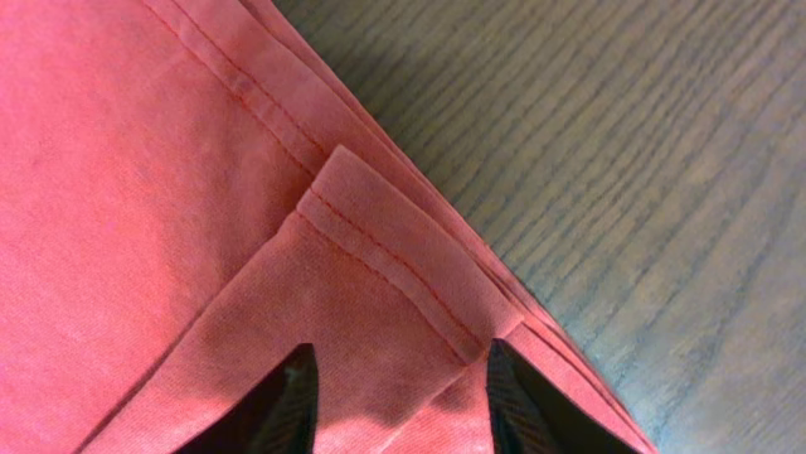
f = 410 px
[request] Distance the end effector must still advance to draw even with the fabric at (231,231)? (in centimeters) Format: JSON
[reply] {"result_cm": 2.8}
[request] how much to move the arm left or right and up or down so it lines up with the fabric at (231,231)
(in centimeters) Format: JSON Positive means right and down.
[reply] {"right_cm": -4.6, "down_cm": -2.3}
